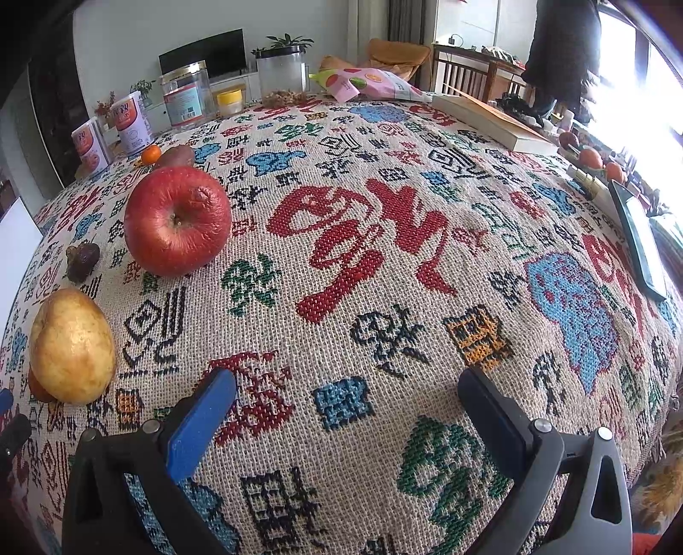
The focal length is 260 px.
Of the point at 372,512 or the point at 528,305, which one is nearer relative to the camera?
the point at 372,512

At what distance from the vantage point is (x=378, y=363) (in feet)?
0.375

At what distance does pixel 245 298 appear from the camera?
13.4 cm

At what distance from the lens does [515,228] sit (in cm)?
17.2

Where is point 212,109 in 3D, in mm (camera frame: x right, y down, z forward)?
(-241, -335, 345)

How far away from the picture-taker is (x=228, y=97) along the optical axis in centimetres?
32.4

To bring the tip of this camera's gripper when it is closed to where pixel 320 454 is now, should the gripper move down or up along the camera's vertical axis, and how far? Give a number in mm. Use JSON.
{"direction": "down", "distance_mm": 28}

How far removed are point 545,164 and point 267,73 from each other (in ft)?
1.553

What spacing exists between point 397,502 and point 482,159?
1.024ft

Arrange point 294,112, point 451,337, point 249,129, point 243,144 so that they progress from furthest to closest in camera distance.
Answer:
point 294,112 > point 249,129 > point 243,144 > point 451,337

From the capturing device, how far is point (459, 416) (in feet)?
0.323

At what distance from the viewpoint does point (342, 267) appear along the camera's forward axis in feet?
0.481

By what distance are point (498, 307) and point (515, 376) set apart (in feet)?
0.134

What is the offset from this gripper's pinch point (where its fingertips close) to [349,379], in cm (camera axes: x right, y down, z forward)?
(0.1, 0.1, -1.9)

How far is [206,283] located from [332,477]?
0.123 m

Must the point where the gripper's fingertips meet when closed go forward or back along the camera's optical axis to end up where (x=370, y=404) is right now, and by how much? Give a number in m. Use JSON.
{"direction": "back", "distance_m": 0.026}

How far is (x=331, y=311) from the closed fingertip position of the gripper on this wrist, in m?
0.029

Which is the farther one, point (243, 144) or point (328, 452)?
point (243, 144)

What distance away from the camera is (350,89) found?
0.332m

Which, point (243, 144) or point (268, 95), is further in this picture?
point (268, 95)

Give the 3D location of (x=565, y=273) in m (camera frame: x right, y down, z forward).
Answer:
(0.164, -0.015, 0.145)

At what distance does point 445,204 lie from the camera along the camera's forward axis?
0.182m

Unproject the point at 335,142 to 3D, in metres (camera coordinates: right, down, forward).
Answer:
(-0.011, -0.161, 0.249)

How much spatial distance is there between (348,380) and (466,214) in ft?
0.482

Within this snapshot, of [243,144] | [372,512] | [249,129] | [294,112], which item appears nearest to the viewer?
[372,512]

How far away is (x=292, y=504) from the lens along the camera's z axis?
78mm

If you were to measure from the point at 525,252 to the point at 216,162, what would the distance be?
0.993 feet
